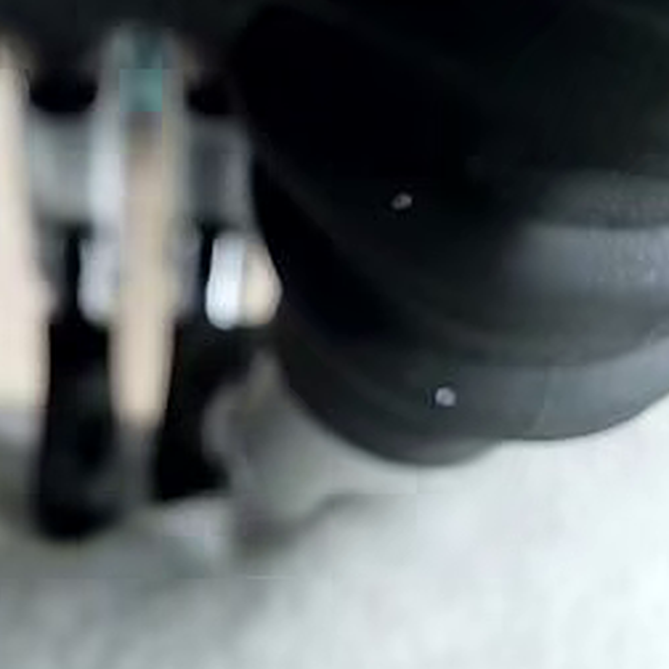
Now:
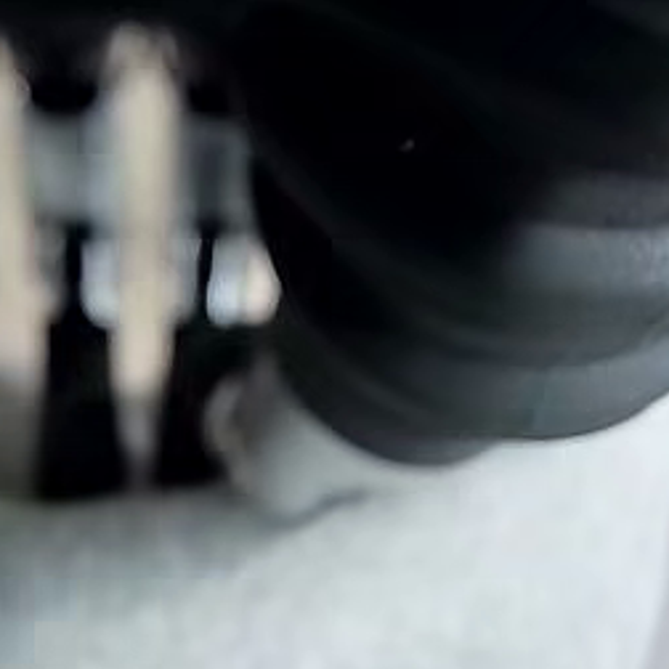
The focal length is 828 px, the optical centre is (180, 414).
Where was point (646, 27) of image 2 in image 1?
on the gripper
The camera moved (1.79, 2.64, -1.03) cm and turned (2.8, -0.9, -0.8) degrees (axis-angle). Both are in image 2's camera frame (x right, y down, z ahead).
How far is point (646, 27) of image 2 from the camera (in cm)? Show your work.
Same point in image 1: it moves with the camera, so can't triangulate
Depth by eye ≈ 5.0 cm
